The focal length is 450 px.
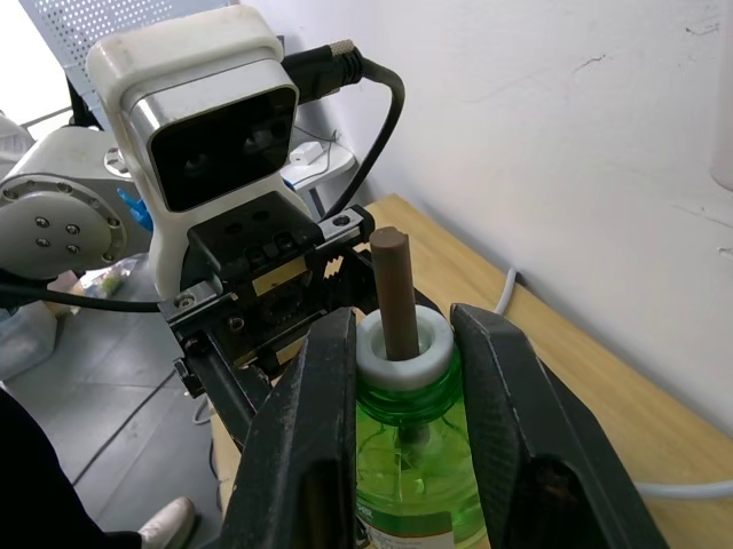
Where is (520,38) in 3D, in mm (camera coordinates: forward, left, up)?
(279, -95, 147)

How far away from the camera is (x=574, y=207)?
0.310 meters

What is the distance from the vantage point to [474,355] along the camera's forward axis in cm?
8.3

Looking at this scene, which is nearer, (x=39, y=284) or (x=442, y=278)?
(x=39, y=284)

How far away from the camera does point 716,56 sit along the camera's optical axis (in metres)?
0.173

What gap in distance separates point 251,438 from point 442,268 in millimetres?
427

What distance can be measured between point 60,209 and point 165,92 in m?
0.120

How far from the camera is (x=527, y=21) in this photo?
266mm

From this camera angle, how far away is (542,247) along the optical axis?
0.380 meters

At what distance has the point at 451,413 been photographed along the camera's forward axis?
0.091 m

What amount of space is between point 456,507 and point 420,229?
0.473 m

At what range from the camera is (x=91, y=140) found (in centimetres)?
20.0

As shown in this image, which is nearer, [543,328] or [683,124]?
[683,124]

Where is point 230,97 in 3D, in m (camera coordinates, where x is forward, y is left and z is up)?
(0.107, 0.034, 0.042)

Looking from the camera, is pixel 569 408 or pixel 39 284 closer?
pixel 569 408

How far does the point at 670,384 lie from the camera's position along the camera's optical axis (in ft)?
1.008

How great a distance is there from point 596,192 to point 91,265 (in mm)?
289

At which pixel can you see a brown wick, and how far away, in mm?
[394,293], 83 mm
